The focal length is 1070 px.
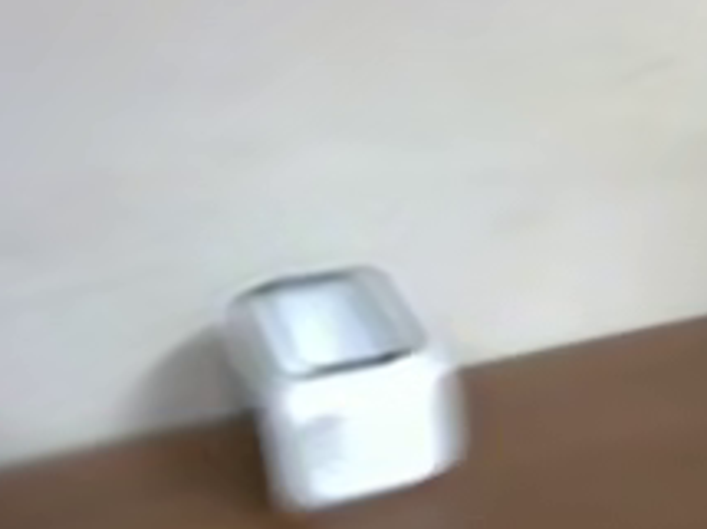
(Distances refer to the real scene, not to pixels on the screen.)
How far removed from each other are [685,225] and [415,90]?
0.241m

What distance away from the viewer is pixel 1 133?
1.979 feet

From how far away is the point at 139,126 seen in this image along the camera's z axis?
24.59 inches

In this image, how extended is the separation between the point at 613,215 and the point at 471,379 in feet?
0.523

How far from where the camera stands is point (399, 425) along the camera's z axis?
55.8 centimetres

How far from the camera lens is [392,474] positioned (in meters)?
0.565

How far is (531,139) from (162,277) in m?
0.246

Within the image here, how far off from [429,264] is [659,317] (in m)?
0.202

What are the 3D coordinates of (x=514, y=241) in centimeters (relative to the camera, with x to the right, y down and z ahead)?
(11.0, -1.6, 72.7)

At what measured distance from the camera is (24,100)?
1.977 feet

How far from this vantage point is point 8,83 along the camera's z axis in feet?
1.961

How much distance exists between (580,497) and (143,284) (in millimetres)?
274

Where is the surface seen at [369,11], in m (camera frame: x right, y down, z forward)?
(0.013, -0.145, 0.651)

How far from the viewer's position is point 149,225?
0.639 metres

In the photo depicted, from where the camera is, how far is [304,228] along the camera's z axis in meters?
0.671

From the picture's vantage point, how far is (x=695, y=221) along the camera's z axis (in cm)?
78.0

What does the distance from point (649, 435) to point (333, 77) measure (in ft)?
0.913

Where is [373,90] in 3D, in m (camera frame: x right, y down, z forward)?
(0.015, -0.103, 0.664)
